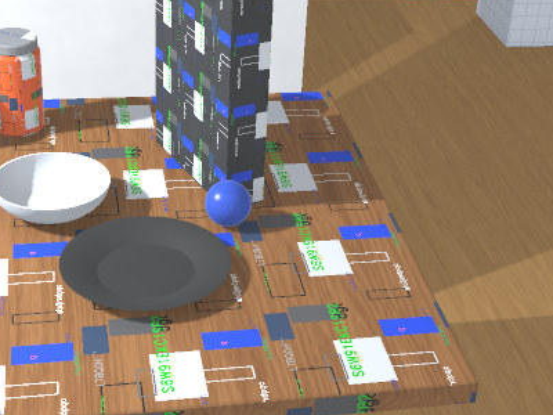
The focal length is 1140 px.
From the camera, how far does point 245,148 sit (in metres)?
1.40

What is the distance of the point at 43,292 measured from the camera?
126.0 centimetres

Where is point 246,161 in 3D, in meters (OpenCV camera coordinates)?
(-0.037, -0.057, 1.407)

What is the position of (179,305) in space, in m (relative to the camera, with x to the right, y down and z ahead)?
(-0.104, 0.105, 1.222)

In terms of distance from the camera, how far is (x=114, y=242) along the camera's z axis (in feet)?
4.39

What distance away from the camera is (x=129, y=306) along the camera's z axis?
1219mm

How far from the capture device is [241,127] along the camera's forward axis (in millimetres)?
1378

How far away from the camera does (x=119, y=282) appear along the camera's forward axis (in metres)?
1.27

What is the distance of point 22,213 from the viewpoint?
4.392ft

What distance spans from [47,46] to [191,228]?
0.66m

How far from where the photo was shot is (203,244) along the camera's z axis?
1337 millimetres

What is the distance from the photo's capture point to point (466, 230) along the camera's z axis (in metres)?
2.73

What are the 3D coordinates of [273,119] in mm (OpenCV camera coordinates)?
(-5, -128, 1656)

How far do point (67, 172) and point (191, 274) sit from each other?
0.26 meters
